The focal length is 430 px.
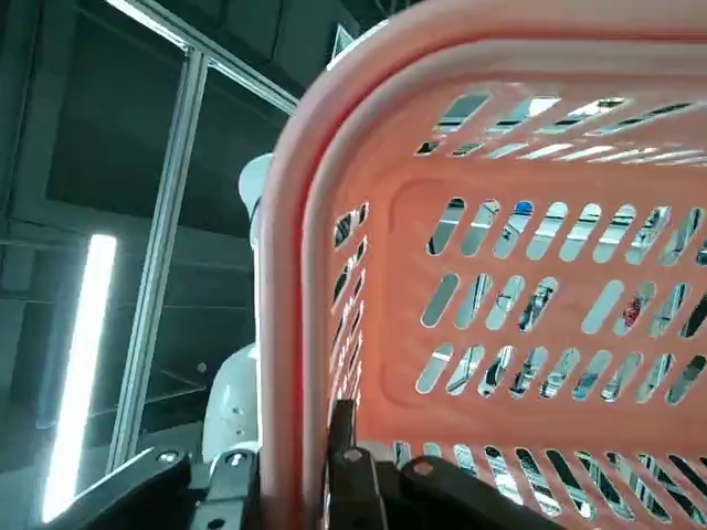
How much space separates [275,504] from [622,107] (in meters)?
0.130

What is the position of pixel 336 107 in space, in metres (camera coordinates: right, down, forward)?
(-0.004, -0.033, 0.088)

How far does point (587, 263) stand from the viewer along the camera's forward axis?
0.748 ft

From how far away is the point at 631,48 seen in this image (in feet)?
0.282

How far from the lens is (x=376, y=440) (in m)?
0.235

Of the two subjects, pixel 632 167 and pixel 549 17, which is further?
pixel 632 167

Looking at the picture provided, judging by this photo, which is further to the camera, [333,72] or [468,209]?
[468,209]

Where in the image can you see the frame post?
(166,254)

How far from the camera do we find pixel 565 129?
166mm

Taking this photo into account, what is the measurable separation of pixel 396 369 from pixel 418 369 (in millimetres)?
13

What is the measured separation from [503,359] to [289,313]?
0.185 m

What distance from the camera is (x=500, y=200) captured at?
226 mm

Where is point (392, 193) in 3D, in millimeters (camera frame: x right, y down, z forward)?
(20, -38, 223)

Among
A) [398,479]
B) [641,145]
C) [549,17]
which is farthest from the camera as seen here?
[641,145]

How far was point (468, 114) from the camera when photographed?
15.6cm

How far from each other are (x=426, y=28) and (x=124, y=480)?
0.116 meters

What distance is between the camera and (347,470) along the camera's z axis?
0.335 feet

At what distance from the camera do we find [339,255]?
13.8 cm
